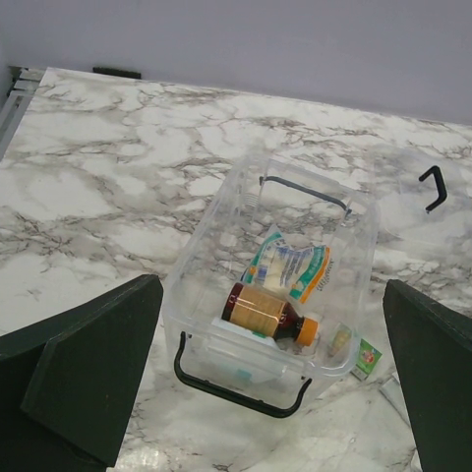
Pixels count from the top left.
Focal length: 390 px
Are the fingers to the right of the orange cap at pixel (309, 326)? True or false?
False
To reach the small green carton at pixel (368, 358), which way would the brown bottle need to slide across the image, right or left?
Right
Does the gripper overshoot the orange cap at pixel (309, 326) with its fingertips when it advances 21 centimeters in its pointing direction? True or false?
True
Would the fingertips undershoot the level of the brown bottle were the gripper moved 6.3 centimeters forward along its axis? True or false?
True
